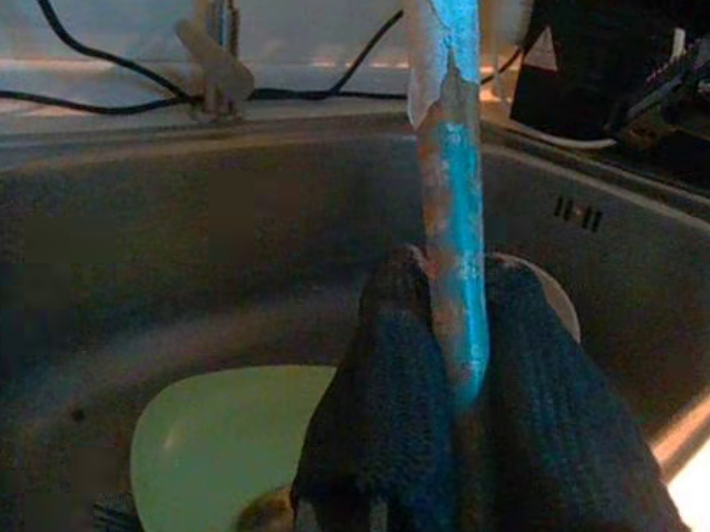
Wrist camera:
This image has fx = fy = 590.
What's the z-distance of the spot at (558, 422) from the camera (centimeters)? Round it.

6 centimetres, roughly.

Compute the depth of the worn blue-and-white stick located at (447, 124) in camera coordinates. Measure in centimeters. Round it.

Approximately 8 centimetres.

Quick one: depth of the spot at (686, 429) (centimeters)? Round it.

Approximately 20 centimetres.

Is the spot at (552, 196) set back farther from the camera than the spot at (398, 325)?

yes

Depth of the spot at (102, 45) from the viewer (centimeters)? Round it.

45 centimetres from the camera.

From the camera, how far is the spot at (612, 61) (centimeters)? Round it.

Depth: 52 centimetres.

